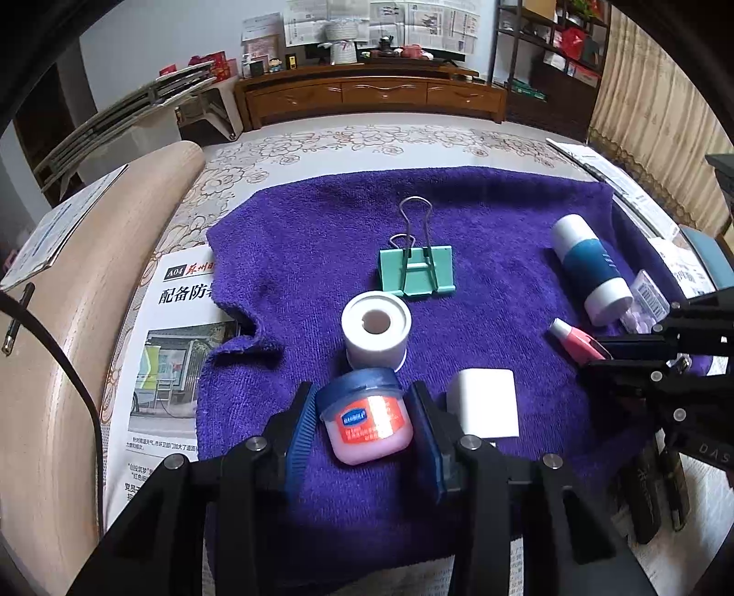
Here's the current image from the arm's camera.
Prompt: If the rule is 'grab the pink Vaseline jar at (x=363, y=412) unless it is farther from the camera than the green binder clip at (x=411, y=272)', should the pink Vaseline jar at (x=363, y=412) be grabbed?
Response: yes

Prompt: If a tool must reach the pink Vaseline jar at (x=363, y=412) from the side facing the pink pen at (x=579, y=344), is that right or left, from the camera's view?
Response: right

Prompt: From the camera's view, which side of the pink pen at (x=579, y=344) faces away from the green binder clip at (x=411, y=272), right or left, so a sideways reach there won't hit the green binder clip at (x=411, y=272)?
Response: right

